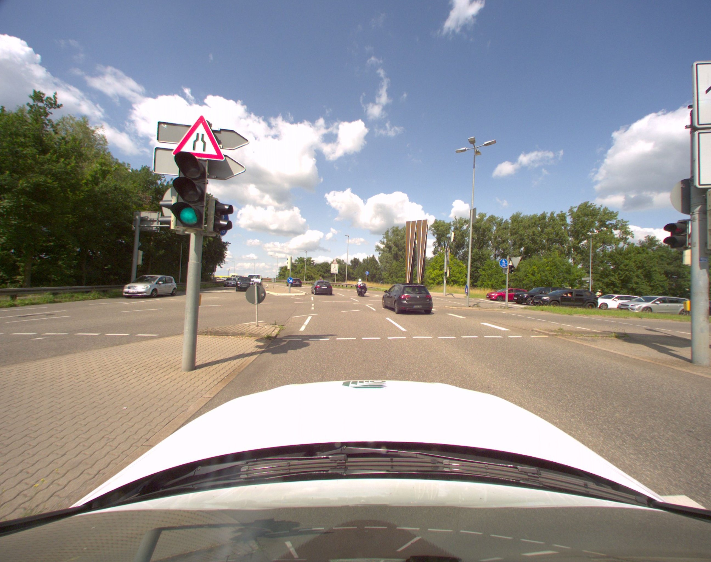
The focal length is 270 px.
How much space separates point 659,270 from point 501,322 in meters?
69.3

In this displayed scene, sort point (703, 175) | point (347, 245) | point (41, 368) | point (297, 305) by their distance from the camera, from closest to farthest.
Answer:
point (41, 368), point (703, 175), point (297, 305), point (347, 245)

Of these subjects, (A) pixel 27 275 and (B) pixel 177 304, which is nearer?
(B) pixel 177 304

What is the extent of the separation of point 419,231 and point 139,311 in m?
40.8

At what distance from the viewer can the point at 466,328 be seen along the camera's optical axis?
349 inches

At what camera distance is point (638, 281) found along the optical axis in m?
53.5

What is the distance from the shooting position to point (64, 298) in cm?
1497

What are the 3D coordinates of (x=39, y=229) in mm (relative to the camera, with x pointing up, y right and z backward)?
(2805, -18448, -15273)

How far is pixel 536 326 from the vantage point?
9571 millimetres

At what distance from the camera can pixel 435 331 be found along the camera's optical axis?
8.30 metres

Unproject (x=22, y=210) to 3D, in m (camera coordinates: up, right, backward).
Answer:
(3.66, -18.27, -14.37)

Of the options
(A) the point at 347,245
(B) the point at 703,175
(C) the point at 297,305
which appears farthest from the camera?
(A) the point at 347,245

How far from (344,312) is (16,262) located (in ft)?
76.3

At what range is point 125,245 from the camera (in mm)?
26595

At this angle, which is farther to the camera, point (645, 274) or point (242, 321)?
point (645, 274)

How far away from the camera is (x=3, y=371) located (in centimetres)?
389

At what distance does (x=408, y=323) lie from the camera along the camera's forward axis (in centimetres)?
962

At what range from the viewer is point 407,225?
47067 mm

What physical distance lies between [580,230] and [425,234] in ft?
184

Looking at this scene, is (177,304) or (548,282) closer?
(177,304)

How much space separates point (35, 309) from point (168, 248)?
2374 cm

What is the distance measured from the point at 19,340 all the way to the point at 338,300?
15.7 metres

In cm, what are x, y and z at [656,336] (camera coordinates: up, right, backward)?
(-182, 951, -854)
